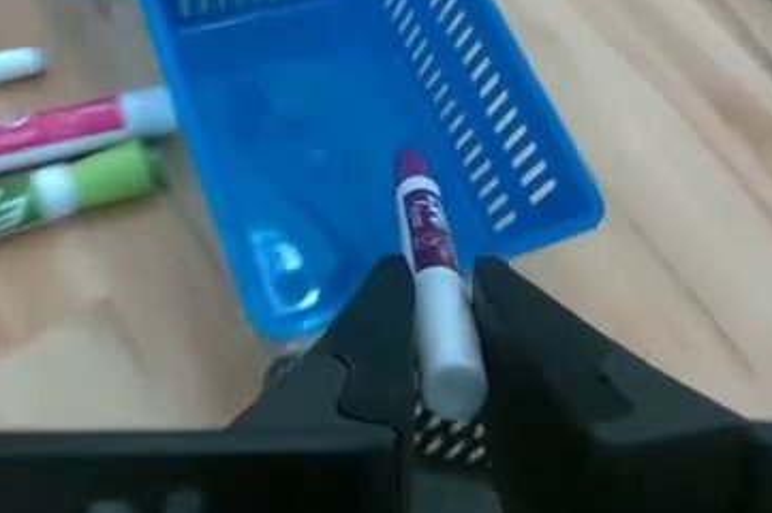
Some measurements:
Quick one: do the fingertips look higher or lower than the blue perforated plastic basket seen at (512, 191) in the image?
lower
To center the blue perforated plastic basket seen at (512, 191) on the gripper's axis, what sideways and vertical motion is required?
right: 1.5 inches / down: 1.6 inches
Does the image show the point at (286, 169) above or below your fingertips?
above
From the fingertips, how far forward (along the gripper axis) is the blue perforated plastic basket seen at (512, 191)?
5.3 inches
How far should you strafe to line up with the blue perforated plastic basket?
right: 1.5 inches
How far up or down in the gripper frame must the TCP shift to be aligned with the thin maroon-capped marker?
up: 0.2 inches
